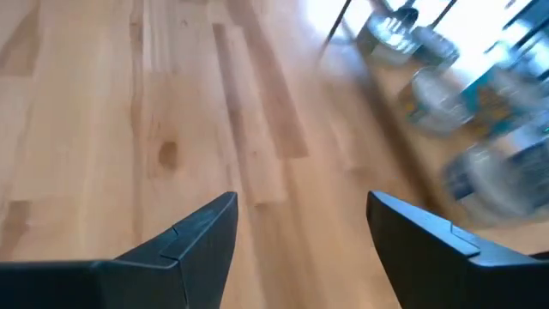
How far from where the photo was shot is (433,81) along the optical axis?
35.6 cm

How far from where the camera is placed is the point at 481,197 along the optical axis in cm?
27.3

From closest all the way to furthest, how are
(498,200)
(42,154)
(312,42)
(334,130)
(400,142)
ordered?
1. (42,154)
2. (498,200)
3. (334,130)
4. (400,142)
5. (312,42)

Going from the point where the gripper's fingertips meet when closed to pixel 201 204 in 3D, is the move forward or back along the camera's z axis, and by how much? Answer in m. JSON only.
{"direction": "forward", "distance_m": 0.141}

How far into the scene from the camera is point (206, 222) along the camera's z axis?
76 millimetres

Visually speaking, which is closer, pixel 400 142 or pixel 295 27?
pixel 400 142

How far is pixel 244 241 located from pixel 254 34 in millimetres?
305

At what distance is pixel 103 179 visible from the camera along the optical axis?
0.233 m

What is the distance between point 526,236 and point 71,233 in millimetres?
439

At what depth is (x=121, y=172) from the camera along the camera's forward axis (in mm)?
241

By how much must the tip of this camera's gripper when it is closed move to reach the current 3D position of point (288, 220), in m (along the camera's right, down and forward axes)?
(-0.003, 0.044, 0.162)

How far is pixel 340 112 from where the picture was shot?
0.383 meters

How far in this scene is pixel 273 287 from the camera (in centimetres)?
23.3

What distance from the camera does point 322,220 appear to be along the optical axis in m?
0.284

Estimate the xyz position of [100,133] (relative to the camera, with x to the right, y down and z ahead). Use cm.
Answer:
(-16.4, -2.0, 25.4)

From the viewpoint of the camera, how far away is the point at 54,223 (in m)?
0.205

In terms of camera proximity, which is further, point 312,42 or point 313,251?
point 312,42

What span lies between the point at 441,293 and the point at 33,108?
0.322m

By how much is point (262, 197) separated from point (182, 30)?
0.252 m

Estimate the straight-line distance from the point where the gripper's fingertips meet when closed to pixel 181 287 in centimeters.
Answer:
6.0

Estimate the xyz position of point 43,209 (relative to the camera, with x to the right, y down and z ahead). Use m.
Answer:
(-0.178, 0.041, 0.207)

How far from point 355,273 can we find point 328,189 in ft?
0.290

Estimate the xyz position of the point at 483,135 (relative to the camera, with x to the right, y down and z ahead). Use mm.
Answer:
(274, -27, 375)

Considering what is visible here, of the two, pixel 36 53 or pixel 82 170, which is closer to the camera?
pixel 82 170

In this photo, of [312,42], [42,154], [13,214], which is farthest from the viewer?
[312,42]

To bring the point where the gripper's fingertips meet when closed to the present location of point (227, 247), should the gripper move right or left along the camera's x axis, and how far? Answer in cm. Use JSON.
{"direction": "left", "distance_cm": 2.8}

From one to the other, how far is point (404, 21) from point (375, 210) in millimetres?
429
